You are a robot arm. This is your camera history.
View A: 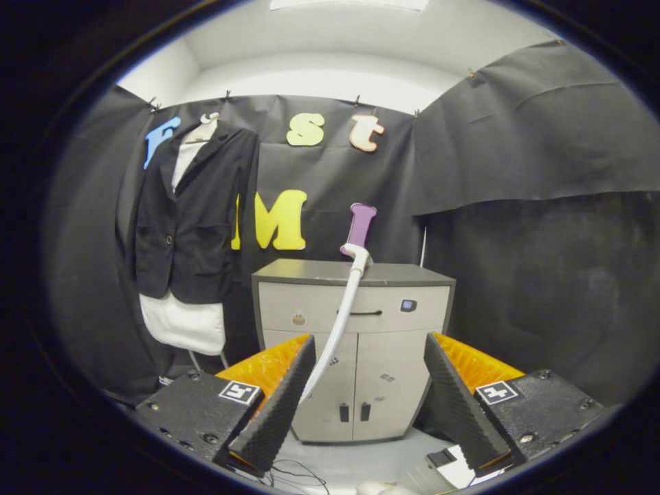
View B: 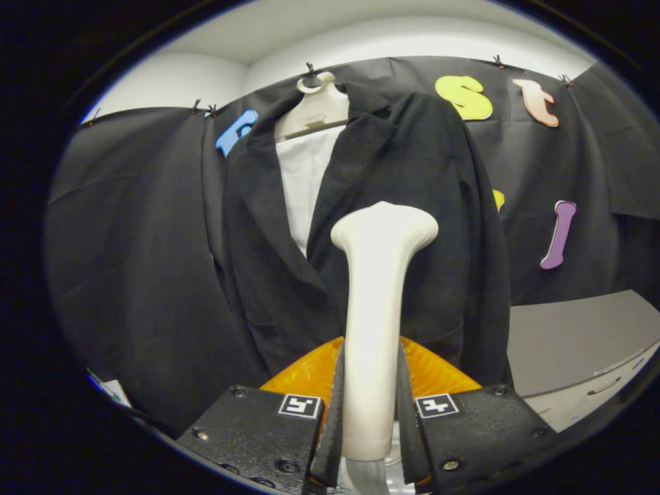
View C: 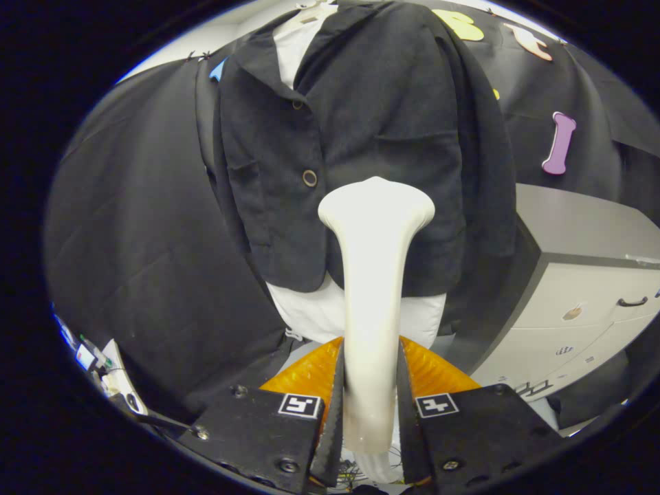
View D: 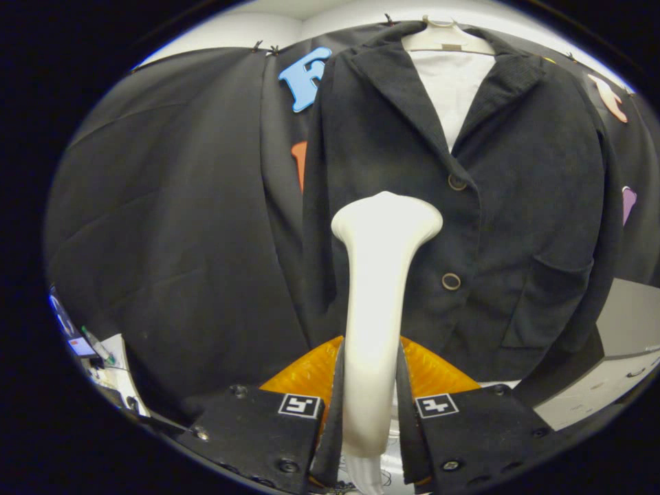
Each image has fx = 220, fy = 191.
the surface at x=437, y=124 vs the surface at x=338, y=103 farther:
the surface at x=338, y=103
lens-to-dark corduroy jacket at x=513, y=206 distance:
15.9 centimeters
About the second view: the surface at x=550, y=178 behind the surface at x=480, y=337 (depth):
16.2 centimeters
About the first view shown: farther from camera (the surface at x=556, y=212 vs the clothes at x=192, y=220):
the clothes at x=192, y=220
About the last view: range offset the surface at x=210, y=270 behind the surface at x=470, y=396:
69.5 centimeters
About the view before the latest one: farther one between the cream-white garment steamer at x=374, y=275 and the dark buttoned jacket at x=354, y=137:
the dark buttoned jacket
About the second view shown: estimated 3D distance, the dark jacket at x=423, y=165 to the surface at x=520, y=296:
70.8 centimeters
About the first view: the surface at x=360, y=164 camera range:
106.8 centimeters
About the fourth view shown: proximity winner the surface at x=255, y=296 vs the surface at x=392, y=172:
the surface at x=392, y=172
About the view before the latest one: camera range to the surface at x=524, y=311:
20.3 centimeters
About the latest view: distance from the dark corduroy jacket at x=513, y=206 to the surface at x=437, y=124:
12.0 centimeters
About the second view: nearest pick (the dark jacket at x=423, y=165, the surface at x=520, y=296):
the dark jacket at x=423, y=165
